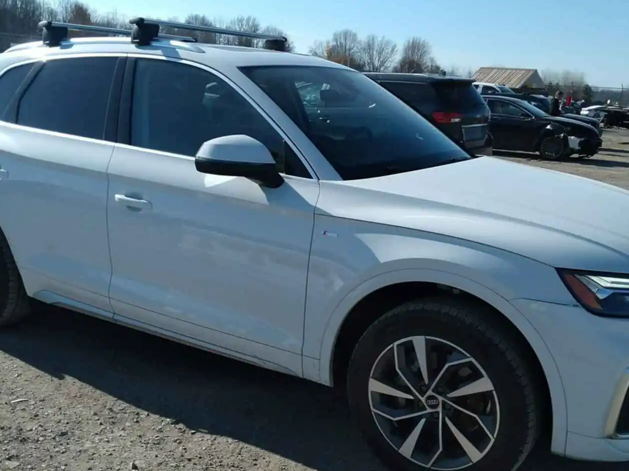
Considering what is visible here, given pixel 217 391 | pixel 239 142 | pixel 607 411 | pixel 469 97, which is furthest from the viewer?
pixel 469 97

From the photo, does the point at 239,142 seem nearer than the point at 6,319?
Yes

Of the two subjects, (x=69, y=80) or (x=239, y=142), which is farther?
(x=69, y=80)

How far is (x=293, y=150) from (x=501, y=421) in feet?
5.05

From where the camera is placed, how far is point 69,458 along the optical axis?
3.33 meters

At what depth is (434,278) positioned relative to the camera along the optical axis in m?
2.95

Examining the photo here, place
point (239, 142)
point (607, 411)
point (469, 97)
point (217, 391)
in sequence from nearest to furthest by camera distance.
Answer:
point (607, 411) < point (239, 142) < point (217, 391) < point (469, 97)

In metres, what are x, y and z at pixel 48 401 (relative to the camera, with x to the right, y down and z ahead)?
(-1.41, 0.88, 3.88)

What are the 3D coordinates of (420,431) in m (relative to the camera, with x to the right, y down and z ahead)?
(0.45, 0.83, 3.07)

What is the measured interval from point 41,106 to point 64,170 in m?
0.57

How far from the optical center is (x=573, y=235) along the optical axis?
9.44 ft

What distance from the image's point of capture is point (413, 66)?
71.8 m

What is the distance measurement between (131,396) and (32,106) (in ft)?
6.11

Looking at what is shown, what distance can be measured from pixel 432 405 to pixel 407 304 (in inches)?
17.1

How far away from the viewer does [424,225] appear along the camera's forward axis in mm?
3033

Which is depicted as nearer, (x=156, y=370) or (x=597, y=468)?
(x=597, y=468)

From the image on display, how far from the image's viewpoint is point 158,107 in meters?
3.98

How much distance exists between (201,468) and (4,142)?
7.81 feet

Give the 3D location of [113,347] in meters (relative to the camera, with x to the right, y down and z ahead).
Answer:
(-1.27, 0.71, 4.62)

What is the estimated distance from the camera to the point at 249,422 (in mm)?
3705

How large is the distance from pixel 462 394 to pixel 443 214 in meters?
0.74

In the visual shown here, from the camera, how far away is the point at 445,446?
3030mm

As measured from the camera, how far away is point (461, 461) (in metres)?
2.99
